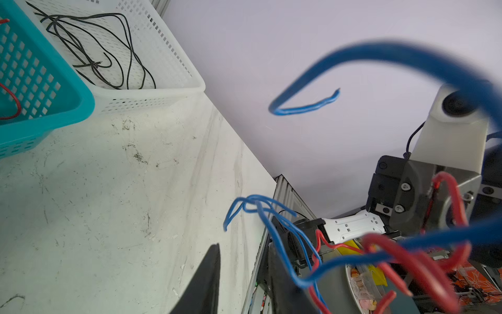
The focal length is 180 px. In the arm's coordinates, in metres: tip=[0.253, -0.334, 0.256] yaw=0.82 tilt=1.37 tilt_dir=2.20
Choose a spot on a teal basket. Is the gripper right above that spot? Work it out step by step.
Teal basket: pixel (53, 94)
Going straight down, the gripper lands: below the image
Error right in the image ≈ -0.171 m
Error up in the image ≈ 0.166 m
Image right, in the arm's axes = (cos(yaw), sin(yaw)) = (cos(0.82), sin(0.82)) = (0.682, 0.731)
Image up, in the arm's axes = (-sin(yaw), cos(yaw)) = (-0.731, 0.682)
Move = error right × image right + error up × image up = -0.171 × (0.682, 0.731) + 0.166 × (-0.731, 0.682) = (-0.238, -0.012) m
Target = tip + move = (0.253, -0.334) + (-0.238, -0.012) = (0.015, -0.346) m
Length of the move = √((-0.238)² + (-0.012)²) = 0.238 m
Lined up (within 0.02 m)? 0.238 ≥ 0.02, so no
